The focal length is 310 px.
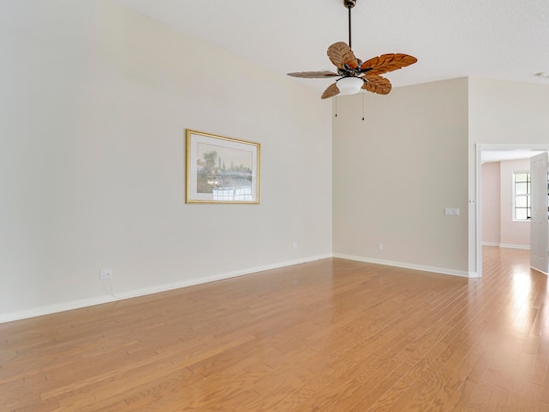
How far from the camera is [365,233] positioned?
6150 mm

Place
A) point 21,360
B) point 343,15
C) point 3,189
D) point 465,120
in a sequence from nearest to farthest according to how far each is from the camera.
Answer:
point 21,360 < point 3,189 < point 343,15 < point 465,120

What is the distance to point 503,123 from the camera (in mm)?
5014

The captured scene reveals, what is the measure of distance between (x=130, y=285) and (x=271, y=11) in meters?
3.57

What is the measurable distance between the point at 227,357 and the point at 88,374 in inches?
35.5

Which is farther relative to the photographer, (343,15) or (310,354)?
(343,15)

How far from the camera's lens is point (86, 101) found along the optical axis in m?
3.39

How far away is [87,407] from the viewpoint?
5.66 feet

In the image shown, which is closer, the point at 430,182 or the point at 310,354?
the point at 310,354

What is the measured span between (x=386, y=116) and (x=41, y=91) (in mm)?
5236

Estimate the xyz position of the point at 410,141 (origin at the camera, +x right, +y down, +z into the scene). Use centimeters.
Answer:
(249, -118, 556)

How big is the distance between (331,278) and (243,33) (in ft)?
12.1

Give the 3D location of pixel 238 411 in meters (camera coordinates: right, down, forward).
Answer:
(-0.19, 1.11, 1.68)

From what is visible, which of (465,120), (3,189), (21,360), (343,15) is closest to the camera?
(21,360)

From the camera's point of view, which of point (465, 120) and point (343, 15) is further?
point (465, 120)

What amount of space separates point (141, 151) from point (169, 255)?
135 centimetres

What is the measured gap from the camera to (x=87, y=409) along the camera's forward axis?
1.71 metres

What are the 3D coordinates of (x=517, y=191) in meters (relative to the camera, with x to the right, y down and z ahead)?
(6.88, -0.41, 8.51)

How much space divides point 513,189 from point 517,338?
305 inches

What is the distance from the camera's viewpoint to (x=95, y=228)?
345cm

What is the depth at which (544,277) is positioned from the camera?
4.88 metres

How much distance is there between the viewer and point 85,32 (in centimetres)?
338

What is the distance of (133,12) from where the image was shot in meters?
3.70
